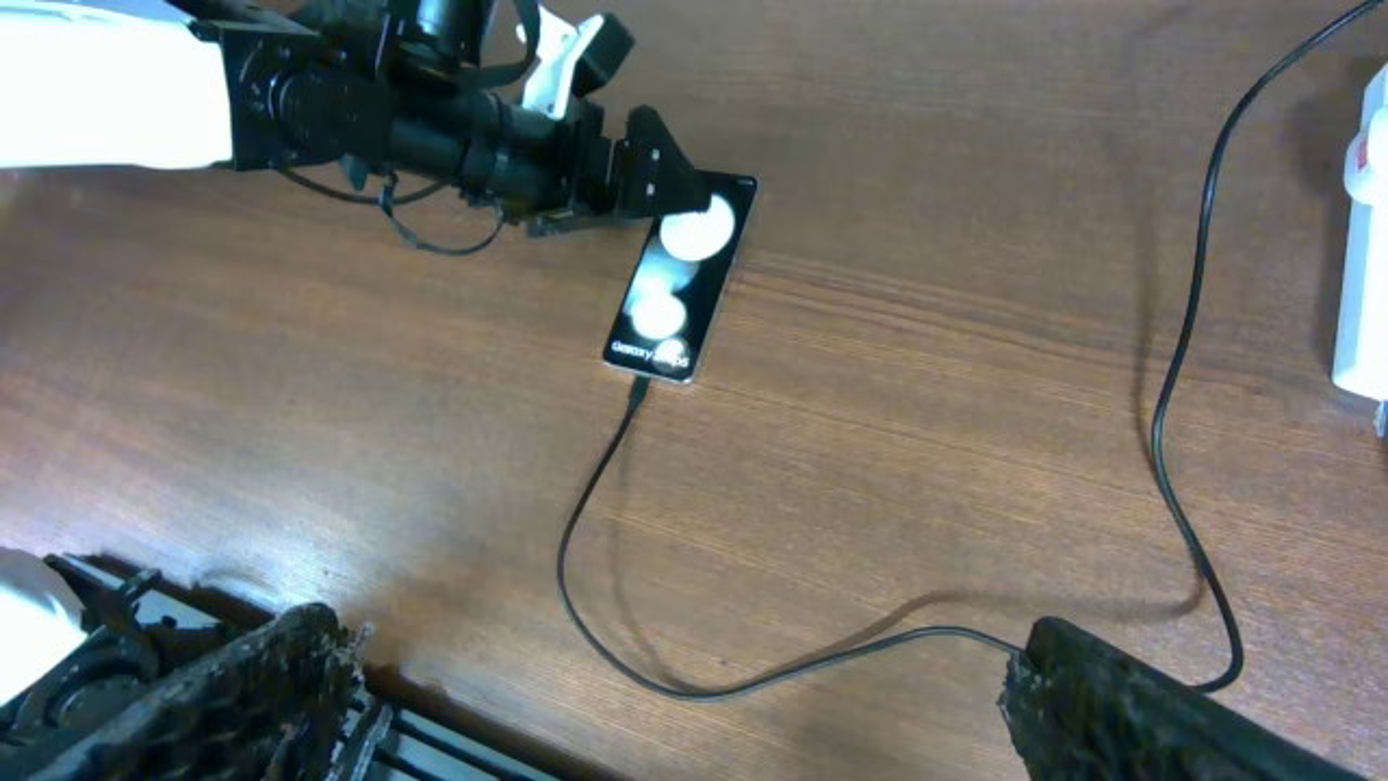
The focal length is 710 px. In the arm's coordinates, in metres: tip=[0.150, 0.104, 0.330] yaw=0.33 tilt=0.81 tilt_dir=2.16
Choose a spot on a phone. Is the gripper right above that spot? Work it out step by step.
Phone: at (658, 337)
Where the gripper would land: (840, 644)
Offset right in the image ≈ -0.114 m
Offset up in the image ≈ 0.203 m
Image right, in the arm's axes = (cos(yaw), sin(yaw)) = (cos(0.33), sin(0.33)) = (0.946, 0.324)
Image up, in the arm's axes = (-sin(yaw), cos(yaw)) = (-0.324, 0.946)
Move = offset right · image right + offset up · image up = -0.114 · (0.946, 0.324) + 0.203 · (-0.324, 0.946) = (-0.174, 0.155) m
Goal = tip + move = (0.150, 0.104) + (-0.174, 0.155) = (-0.024, 0.259) m
Distance to move = √((-0.174)² + 0.155²) = 0.233 m
Lined up (within 0.02 m)? 0.233 ≥ 0.02, so no
